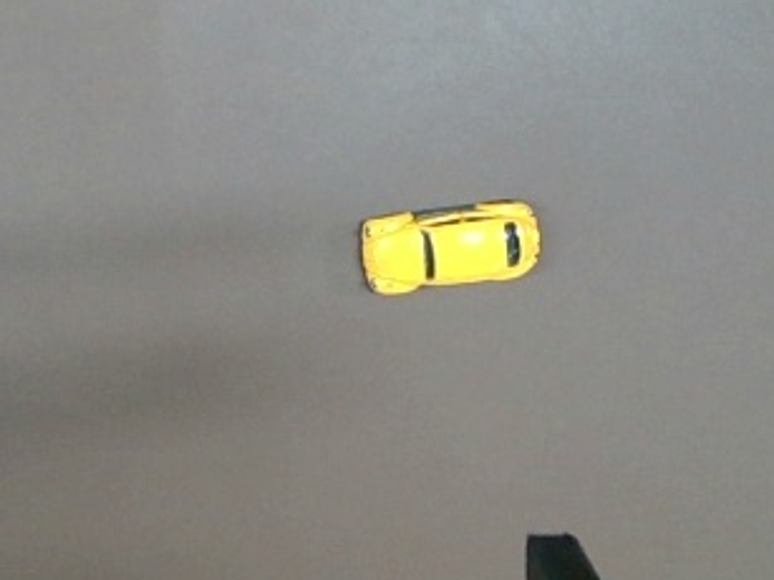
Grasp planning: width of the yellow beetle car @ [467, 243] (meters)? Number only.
0.047

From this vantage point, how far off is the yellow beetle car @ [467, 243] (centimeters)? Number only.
58.9

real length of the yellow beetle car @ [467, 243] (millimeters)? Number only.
105

